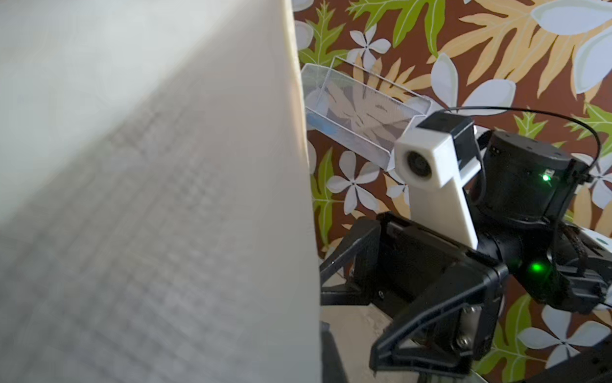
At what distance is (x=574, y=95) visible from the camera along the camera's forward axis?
0.574 m

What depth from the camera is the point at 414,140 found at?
0.208 m

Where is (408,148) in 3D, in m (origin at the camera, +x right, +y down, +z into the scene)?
(0.067, -0.026, 0.211)

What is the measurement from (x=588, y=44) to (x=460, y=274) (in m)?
0.604

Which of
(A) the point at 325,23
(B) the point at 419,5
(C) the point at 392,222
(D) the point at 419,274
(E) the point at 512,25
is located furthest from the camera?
(A) the point at 325,23

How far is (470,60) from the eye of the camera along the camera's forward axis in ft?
2.116

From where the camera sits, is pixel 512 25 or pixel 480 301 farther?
pixel 512 25

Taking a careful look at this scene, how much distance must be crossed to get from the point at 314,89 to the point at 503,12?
1.404 feet

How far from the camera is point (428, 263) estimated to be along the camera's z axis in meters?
0.235

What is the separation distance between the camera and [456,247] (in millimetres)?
229

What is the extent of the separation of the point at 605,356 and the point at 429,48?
55.5 centimetres

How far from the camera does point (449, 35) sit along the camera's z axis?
656mm

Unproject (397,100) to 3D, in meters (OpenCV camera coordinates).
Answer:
(0.208, -0.195, 0.731)

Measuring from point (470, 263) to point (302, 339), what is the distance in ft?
0.520

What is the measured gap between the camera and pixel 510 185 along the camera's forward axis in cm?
25.2

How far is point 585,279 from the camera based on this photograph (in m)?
0.271

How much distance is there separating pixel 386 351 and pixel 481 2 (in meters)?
0.682

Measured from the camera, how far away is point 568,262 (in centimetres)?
27.1

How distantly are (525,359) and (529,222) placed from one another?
597 millimetres

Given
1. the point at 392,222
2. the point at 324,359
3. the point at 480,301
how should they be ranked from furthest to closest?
1. the point at 392,222
2. the point at 480,301
3. the point at 324,359

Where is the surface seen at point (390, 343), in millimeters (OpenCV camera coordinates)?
(47, 77, 186)

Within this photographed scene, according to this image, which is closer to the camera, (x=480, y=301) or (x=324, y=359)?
(x=324, y=359)

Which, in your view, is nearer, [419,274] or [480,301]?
[480,301]
